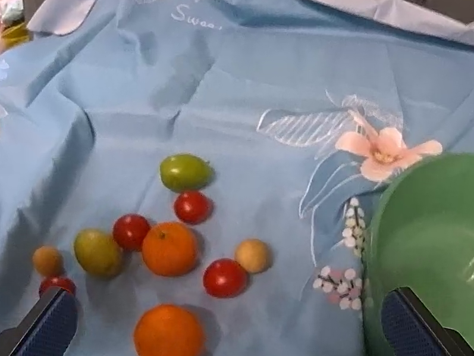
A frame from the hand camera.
Question: To make the green-yellow fruit at pixel (98, 252)'s bounding box enclose the red tomato at pixel (223, 278) as well, do you extend it on the left or right side? Format: JSON
Answer: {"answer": "right"}

Question: To bring the green-yellow fruit at pixel (98, 252) horizontally closer to the red tomato at pixel (223, 278), is moving it leftward in the image the wrong way? Format: JSON
Answer: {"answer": "yes"}

